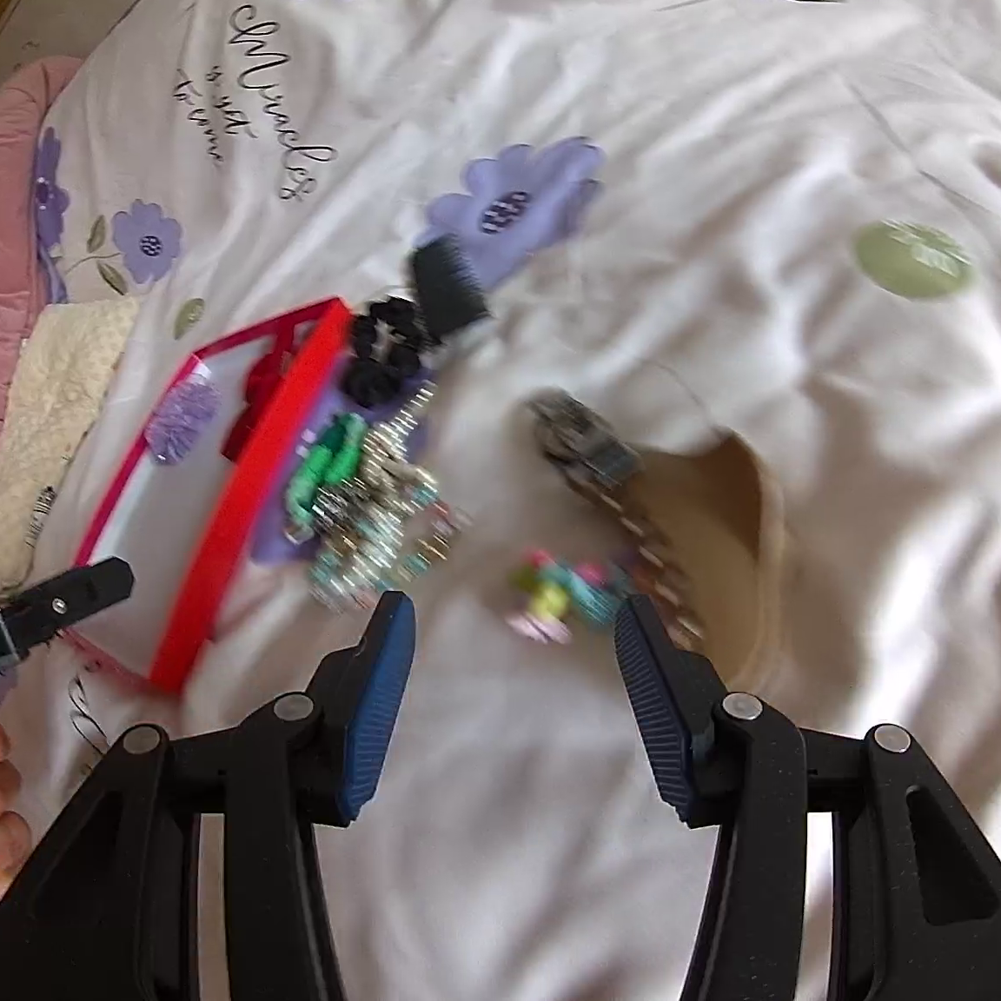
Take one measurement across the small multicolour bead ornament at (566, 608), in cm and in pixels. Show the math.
Real size ≈ 2.7 cm
Edges: (559, 642), (576, 566)
Size in pixels = √((576 − 559)² + (642 − 566)²) = 78 px
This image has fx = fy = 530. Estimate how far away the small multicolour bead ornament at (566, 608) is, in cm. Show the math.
Depth = focal length × real size / size in pixels = 530 × 2.7 / 78 = 18.3 cm
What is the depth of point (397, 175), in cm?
43.9
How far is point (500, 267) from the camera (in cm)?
36.3
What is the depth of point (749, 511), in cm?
14.5
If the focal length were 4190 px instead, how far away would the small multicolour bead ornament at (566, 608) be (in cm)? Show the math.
Depth = focal length × real size / size in pixels = 4190 × 2.7 / 78 = 145.0 cm
